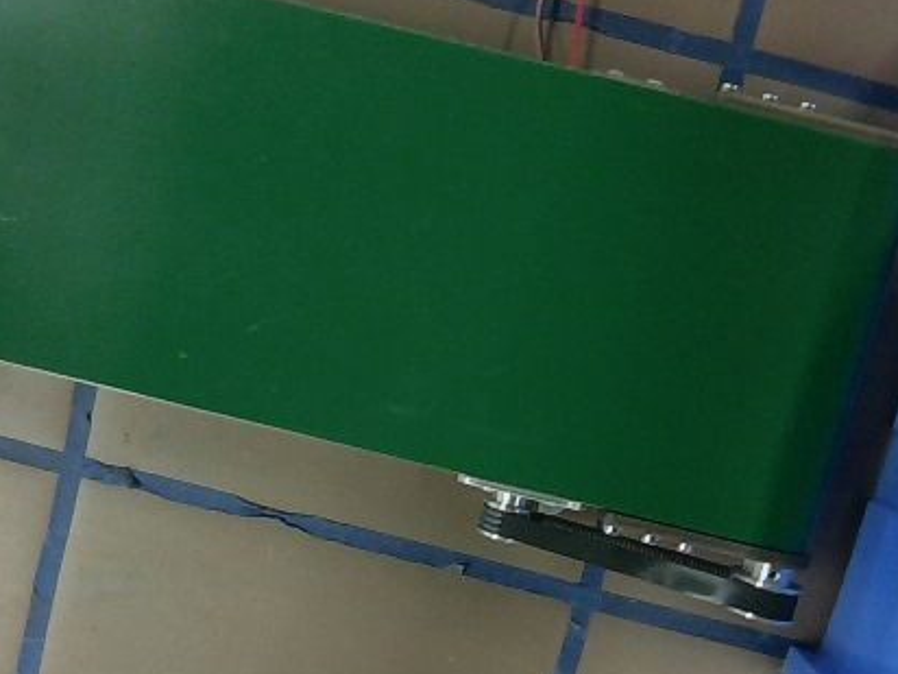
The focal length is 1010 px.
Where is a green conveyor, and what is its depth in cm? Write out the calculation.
Position in the image: (445, 254)
Edge pixels: (227, 413), (326, 10)
Span in pixels = √((326 - 227)² + (413 - 10)²) = 415 px
Actual span ≈ 14.7 cm
Distance = focal length · actual span / span in pixels = 1010 · 14.7 / 415 = 35.8 cm
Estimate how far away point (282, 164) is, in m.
0.367
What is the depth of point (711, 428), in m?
0.371
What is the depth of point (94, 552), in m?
0.461
